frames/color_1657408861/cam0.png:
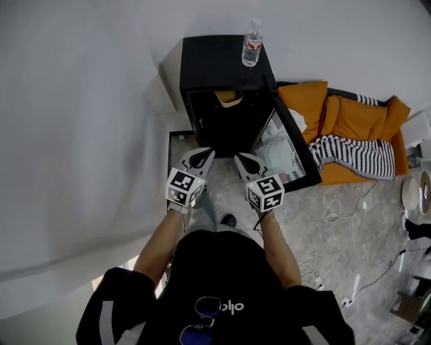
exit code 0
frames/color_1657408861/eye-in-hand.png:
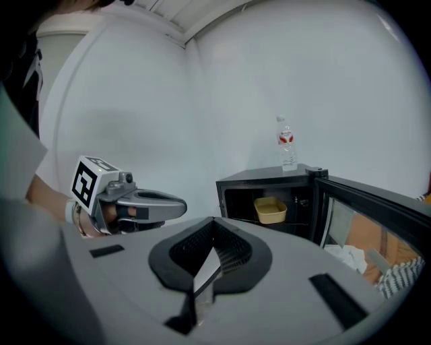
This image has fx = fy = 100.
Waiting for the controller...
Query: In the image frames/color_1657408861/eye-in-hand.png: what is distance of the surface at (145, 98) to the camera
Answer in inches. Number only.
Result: 19.8
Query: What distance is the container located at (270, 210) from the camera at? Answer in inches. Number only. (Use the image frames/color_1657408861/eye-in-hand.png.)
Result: 15.8
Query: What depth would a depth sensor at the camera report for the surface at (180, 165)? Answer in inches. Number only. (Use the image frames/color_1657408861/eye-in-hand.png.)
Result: 26.8
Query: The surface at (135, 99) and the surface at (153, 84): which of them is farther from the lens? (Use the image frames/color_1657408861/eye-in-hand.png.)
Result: surface at (153, 84)
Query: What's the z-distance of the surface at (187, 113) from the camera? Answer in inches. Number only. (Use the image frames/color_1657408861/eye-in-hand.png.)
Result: 30.3
